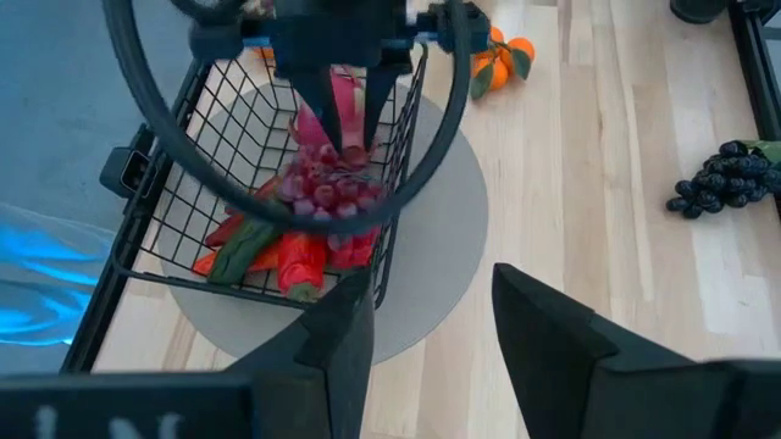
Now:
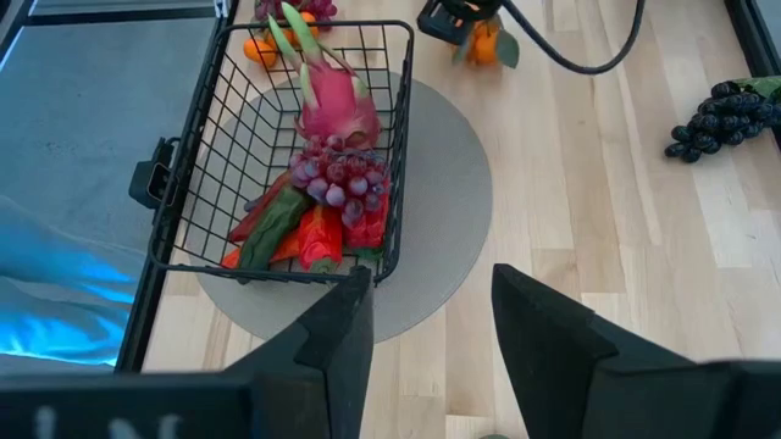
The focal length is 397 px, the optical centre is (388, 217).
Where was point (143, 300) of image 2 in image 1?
[102, 297]
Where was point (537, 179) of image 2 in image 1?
[535, 217]
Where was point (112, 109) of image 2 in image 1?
[100, 74]
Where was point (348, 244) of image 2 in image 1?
[332, 265]
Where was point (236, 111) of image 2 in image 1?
[227, 105]
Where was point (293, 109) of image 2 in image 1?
[289, 108]
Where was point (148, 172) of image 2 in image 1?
[123, 159]
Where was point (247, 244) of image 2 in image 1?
[223, 251]
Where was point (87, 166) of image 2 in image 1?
[66, 131]
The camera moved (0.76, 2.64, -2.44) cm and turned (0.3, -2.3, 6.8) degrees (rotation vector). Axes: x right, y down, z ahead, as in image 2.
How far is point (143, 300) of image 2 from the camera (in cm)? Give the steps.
Match in image 1: (102, 297)
Lens distortion: small
Without the rotation = (102, 297) rotated by (-0.3, 2.3, -6.8) degrees = (136, 329)
Shift in y = 329 - 300 = 29 px
Pixels from centre = 329 - 217 = 112 px
Depth = (focal length * move down - pixels from centre * move ahead) / shift = (397 * 2.64 - 112 * (-2.44)) / 29 = (1048.08 - (-273.28)) / 29 = 1321.36 / 29 = 45.6 cm
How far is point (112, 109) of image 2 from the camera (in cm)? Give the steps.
Match in image 1: (100, 74)
Lens distortion: small
Without the rotation = (100, 74) rotated by (-0.3, 2.3, -6.8) degrees = (110, 113)
Shift in y = 113 - 109 = 4 px, too small to triangulate
Depth by eye ≈ 165.4 cm
